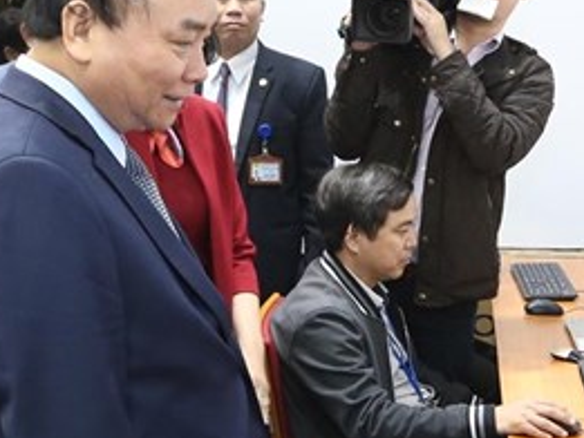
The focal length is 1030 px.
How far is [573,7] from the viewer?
3726 mm

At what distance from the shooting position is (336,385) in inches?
79.7

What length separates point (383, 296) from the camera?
2288 mm

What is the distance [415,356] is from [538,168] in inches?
59.4

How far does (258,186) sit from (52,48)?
1.81 meters

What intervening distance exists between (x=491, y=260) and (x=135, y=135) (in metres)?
1.09

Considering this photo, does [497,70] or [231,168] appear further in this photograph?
[497,70]

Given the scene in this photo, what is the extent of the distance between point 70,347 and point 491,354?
2170mm

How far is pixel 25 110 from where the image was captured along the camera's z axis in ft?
3.85

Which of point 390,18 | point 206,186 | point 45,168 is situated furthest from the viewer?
point 390,18

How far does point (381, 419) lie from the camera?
6.59ft

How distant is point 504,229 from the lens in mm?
3890

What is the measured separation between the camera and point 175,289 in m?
1.22

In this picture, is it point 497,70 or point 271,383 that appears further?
point 497,70

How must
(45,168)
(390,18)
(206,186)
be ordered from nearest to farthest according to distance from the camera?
(45,168), (206,186), (390,18)

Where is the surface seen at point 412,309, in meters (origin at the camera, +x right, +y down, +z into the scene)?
(0.31, 0.23, 2.64)

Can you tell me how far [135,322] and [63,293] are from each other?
111 mm

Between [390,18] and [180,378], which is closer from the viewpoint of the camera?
[180,378]

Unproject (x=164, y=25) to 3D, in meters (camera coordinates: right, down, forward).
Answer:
(-0.14, -0.21, 1.18)

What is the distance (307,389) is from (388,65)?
0.88 m

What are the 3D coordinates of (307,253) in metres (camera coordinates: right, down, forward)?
(0.05, 0.11, 3.22)

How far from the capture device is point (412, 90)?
8.40 ft

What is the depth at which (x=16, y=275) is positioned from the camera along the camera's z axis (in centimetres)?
110
